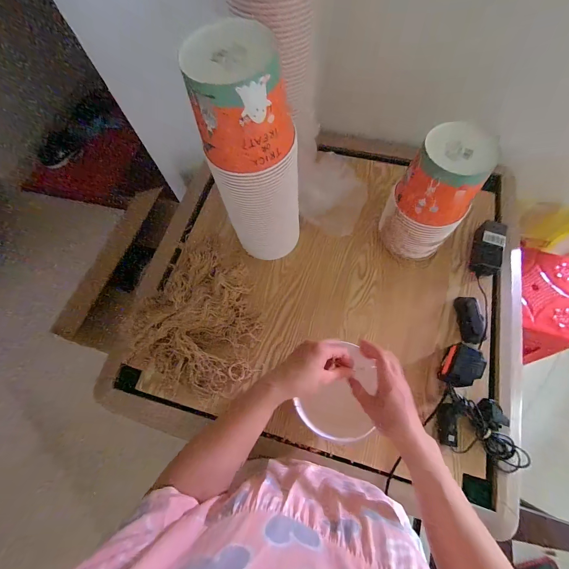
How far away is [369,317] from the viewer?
0.660 m

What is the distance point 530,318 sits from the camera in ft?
2.532

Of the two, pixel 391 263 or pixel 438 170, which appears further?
pixel 391 263

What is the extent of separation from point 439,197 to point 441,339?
315 mm

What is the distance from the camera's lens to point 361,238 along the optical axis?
712 mm

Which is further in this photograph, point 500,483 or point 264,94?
point 500,483

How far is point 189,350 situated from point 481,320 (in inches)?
25.75

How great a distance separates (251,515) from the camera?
27.8cm

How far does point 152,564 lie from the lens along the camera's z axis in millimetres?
222

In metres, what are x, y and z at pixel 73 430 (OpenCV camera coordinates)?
(-0.431, 0.300, 0.580)

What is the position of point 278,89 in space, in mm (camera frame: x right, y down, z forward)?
(-7, -256, 370)

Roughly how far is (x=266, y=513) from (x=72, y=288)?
1.707 ft

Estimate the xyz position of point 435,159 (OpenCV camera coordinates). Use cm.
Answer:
(26.7, -22.1, 48.7)

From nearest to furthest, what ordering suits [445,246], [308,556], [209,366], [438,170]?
[308,556] < [438,170] < [209,366] < [445,246]

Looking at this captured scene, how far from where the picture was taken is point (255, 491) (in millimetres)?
311

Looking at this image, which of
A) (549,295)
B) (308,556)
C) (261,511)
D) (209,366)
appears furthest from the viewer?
(549,295)

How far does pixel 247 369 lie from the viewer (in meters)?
0.625

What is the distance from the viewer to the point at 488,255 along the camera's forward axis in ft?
2.120

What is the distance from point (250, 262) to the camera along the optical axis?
71.5 cm

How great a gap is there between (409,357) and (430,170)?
0.396 meters

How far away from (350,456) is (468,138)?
646mm

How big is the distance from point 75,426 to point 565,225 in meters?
1.497
